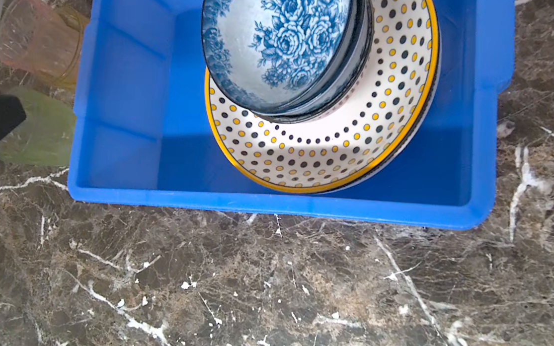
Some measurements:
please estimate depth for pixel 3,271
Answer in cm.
55.2 cm
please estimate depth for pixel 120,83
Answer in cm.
37.9 cm
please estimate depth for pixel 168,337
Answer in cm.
38.3 cm
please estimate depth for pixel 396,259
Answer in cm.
27.7 cm
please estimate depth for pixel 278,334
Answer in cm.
32.0 cm
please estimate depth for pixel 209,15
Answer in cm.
25.3 cm
